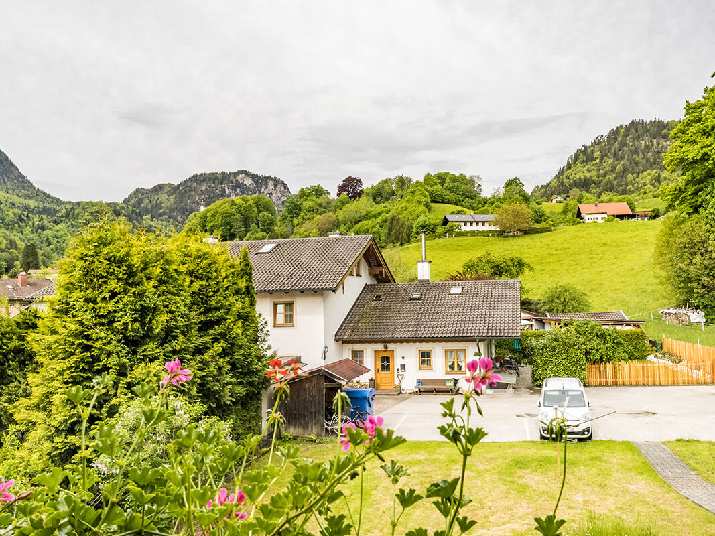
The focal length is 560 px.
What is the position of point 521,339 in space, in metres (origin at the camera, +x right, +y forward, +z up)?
(6.91, 25.59, -3.12)

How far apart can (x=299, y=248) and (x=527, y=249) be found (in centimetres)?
4273

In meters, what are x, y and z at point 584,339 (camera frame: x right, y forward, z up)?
(9.33, 25.13, -3.01)

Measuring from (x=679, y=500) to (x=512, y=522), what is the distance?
3.52 meters

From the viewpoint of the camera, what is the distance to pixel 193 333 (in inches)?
436

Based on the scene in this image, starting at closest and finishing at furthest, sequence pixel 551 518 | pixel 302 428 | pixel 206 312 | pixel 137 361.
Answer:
pixel 551 518, pixel 137 361, pixel 206 312, pixel 302 428

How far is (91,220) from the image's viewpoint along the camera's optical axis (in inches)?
423

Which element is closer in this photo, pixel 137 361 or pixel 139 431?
pixel 139 431

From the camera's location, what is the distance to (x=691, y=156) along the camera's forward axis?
128ft

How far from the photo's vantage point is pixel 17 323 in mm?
10738

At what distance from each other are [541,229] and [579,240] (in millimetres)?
11057

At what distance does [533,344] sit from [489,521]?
55.1 feet

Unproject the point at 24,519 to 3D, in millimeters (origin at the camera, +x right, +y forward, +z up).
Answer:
(-801, 1238, -606)

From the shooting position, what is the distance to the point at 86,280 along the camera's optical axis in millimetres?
9982

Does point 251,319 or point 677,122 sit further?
point 677,122

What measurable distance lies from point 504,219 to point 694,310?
99.5 feet

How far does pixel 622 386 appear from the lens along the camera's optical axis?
81.5 feet

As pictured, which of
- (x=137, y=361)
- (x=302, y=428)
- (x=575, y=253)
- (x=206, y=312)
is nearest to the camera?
(x=137, y=361)

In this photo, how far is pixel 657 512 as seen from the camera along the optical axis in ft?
34.0

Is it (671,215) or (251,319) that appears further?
(671,215)

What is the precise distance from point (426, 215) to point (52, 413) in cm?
7417

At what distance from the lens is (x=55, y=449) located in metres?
8.79

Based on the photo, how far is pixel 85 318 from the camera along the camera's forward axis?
972 cm
